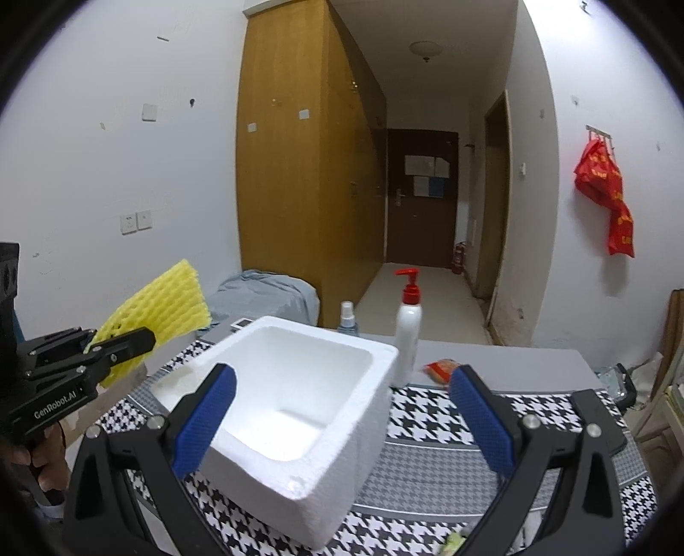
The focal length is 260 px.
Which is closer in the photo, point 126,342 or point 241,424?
point 126,342

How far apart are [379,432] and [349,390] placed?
0.06 m

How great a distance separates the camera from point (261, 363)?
300 millimetres

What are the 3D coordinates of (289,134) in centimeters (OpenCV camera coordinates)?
(-30.5, -89.9, 129.0)

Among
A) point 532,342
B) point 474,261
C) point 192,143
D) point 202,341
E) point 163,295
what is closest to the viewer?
point 163,295

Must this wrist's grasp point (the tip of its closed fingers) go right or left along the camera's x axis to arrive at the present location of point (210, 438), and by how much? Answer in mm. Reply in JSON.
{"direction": "left", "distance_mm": 51}

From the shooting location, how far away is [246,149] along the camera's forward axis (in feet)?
4.57

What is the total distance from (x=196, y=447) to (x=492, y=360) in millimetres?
545

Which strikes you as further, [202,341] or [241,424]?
[202,341]

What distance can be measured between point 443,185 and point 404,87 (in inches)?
60.08

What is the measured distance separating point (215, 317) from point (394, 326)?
4.725 feet

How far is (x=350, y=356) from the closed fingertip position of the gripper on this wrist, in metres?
0.13

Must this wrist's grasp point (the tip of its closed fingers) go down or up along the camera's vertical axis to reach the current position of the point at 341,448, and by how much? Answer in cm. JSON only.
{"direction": "down", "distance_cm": 6.2}

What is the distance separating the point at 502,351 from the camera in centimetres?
49.3

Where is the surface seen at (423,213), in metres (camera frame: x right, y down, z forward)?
(1.180, -1.137, 3.581)

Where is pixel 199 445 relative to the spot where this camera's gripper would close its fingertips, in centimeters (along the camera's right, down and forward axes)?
(-5.1, 1.7, -5.9)

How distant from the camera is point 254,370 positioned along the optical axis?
0.29 meters

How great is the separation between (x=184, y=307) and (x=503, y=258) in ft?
7.16

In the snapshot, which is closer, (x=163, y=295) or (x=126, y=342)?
(x=126, y=342)

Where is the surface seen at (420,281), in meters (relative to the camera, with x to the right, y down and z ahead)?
(0.986, -0.121, 3.199)

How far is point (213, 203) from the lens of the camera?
1.34m

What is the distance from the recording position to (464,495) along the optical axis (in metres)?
0.22

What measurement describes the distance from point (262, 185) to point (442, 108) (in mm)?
3142

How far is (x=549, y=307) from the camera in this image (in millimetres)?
1077

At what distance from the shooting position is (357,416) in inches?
6.64

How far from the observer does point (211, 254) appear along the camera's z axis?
1.40 meters

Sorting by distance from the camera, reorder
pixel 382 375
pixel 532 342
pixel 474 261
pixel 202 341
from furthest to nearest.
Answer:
pixel 474 261
pixel 532 342
pixel 202 341
pixel 382 375
